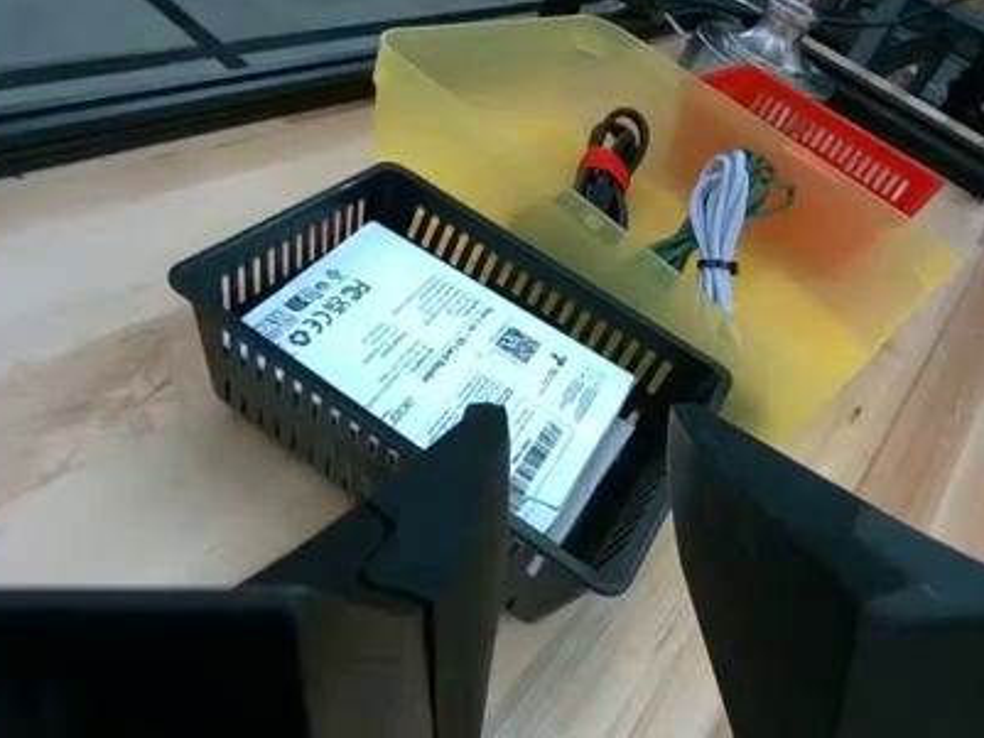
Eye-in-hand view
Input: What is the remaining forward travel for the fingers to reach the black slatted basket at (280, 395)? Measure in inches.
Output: approximately 4.5 in
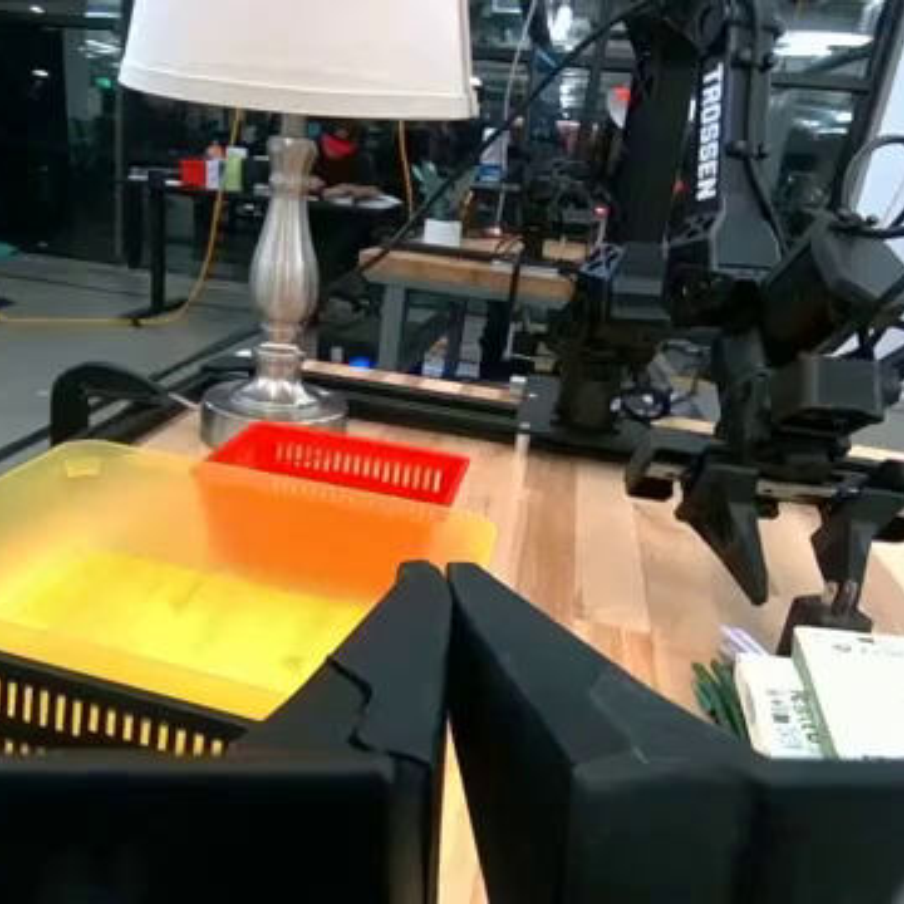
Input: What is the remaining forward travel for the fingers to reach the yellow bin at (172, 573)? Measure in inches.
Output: approximately 12.9 in
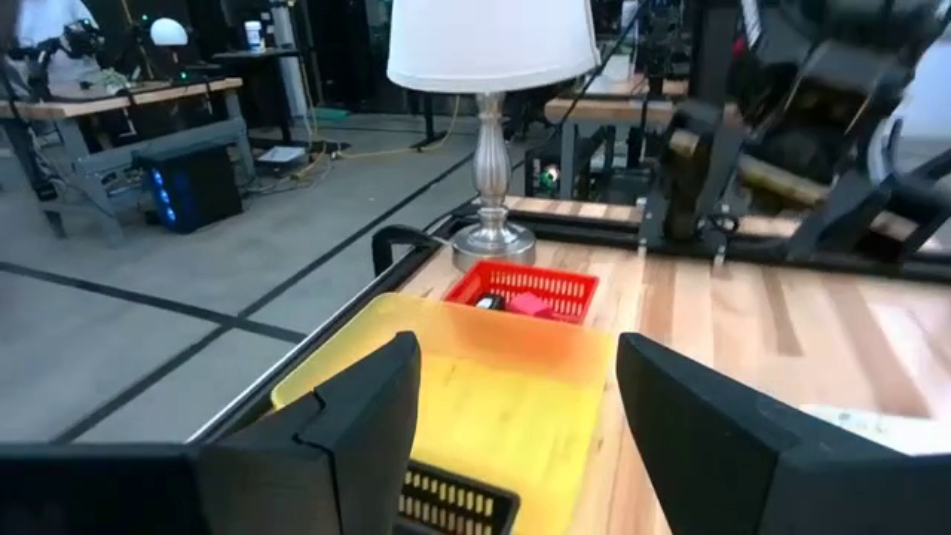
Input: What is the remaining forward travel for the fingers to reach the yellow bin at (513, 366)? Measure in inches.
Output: approximately 13.5 in
